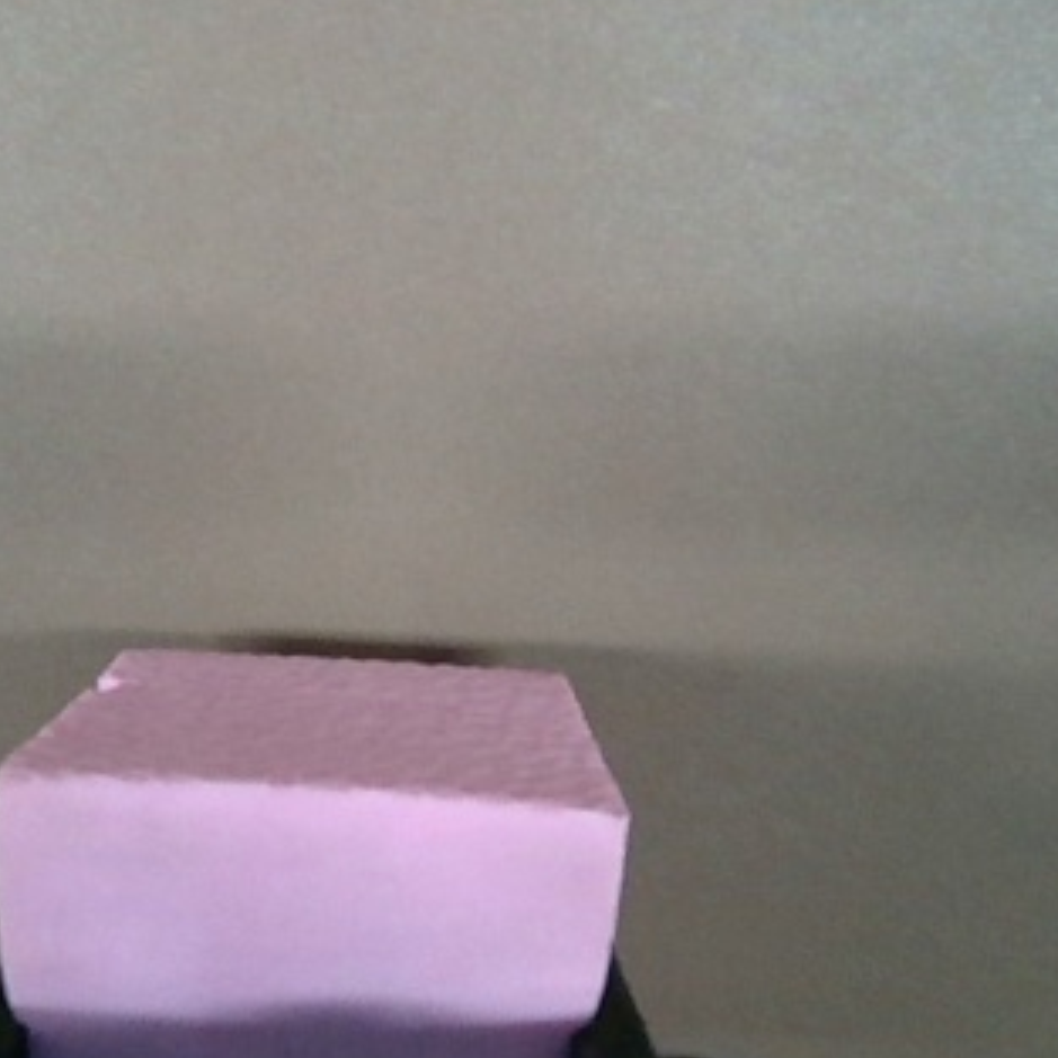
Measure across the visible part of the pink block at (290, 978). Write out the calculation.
True span ≈ 5.6 cm
Edge pixels: (5, 978), (603, 978)
Apparent span = 603 − 5 = 598 px
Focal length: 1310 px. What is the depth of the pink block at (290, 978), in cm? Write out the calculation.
Distance from the camera = focal length × true span ÷ apparent span = 1310 × 5.6 ÷ 598 = 12.3 cm
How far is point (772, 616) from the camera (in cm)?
19.5
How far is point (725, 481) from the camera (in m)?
0.191
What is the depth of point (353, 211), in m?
0.183
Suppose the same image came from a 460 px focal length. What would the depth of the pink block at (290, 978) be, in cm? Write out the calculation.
Distance from the camera = focal length × true span ÷ apparent span = 460 × 5.6 ÷ 598 = 4.3 cm
